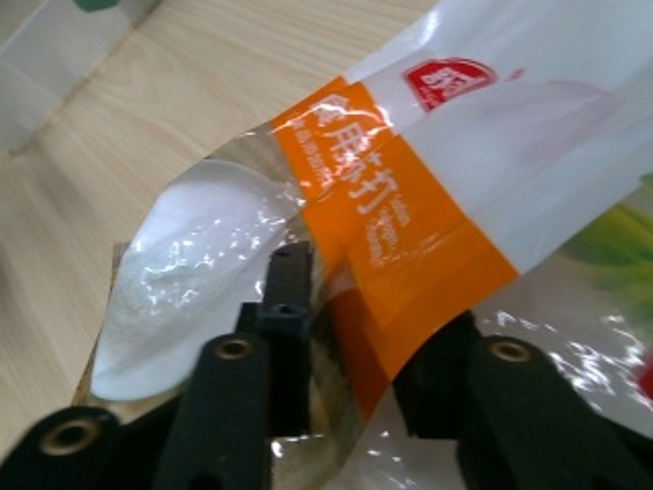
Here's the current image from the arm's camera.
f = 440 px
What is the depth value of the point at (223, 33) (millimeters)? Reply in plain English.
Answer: The point at (223, 33) lies at roughly 263mm from the camera.
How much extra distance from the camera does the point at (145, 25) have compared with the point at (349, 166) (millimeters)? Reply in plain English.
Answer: Seen from the camera, the point at (145, 25) lies further off than the point at (349, 166) by about 162mm.
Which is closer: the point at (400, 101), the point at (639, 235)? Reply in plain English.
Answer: Comparing the point at (400, 101) with the point at (639, 235), the nearer to the camera is the point at (639, 235).
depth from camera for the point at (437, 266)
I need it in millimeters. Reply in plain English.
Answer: The distance from the camera to the point at (437, 266) is 80mm.
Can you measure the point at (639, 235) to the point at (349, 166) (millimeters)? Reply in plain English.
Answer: The vector from the point at (639, 235) to the point at (349, 166) has a length of 81mm.
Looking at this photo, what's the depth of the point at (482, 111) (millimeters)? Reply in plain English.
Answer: Relative to the camera, the point at (482, 111) sits at a depth of 106mm.
